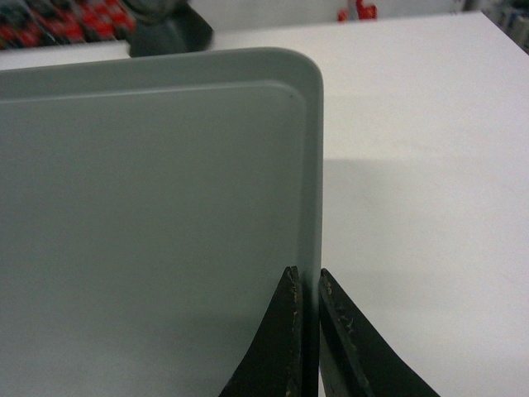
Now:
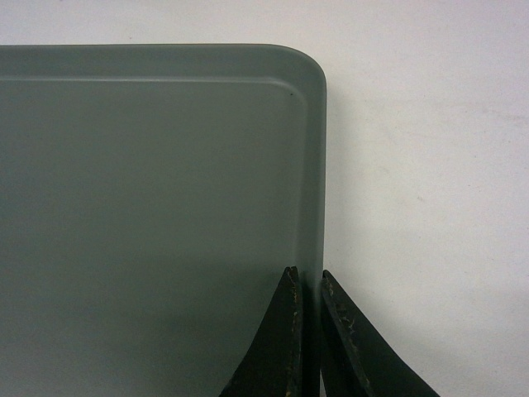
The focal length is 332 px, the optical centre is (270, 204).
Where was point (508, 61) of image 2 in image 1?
[419, 117]
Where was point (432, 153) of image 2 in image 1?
[372, 175]
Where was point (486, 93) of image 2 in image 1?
[404, 138]
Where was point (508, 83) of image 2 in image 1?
[418, 131]
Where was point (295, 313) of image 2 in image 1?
on the gripper
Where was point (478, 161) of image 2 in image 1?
[398, 178]
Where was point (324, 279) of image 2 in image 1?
on the gripper
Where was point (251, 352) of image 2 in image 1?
on the gripper
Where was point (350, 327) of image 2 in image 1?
on the gripper
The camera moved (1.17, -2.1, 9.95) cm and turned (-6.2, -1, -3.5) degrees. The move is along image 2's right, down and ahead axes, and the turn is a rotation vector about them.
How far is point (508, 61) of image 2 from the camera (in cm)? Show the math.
Same point in image 1: (419, 117)
Lens distortion: small
Without the rotation = (419, 117) rotated by (6.2, 1, 3.5) degrees = (438, 86)
Shift in x = 438 − 508 = -70 px
Pixels from centre = 438 − 270 = 168 px
Depth = (focal length × move right − pixels from centre × move ahead) ÷ shift = (332 × 1.17 − 168 × 9.95) ÷ (-70) = (388.44 − 1671.6) ÷ (-70) = -1283.16 ÷ (-70) = 18.3 cm
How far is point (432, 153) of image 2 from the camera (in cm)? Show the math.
Same point in image 1: (372, 175)
Lens distortion: small
Without the rotation = (372, 175) rotated by (6.2, 1, 3.5) degrees = (383, 145)
Shift in x = 383 − 432 = -49 px
Pixels from centre = 383 − 270 = 113 px
Depth = (focal length × move right − pixels from centre × move ahead) ÷ shift = (332 × 1.17 − 113 × 9.95) ÷ (-49) = (388.44 − 1124.35) ÷ (-49) = -735.91 ÷ (-49) = 15.0 cm
